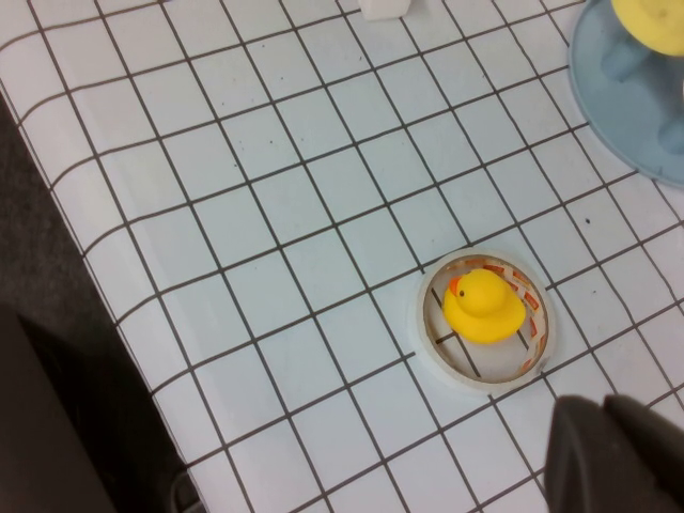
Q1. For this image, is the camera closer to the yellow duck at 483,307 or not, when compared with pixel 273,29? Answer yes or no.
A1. yes

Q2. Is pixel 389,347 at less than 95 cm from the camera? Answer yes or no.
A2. yes

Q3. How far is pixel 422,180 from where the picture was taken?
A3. around 44.7 cm

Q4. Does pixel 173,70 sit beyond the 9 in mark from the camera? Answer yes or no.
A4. yes

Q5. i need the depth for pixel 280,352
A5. around 39.1 cm

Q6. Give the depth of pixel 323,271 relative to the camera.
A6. around 41.2 cm

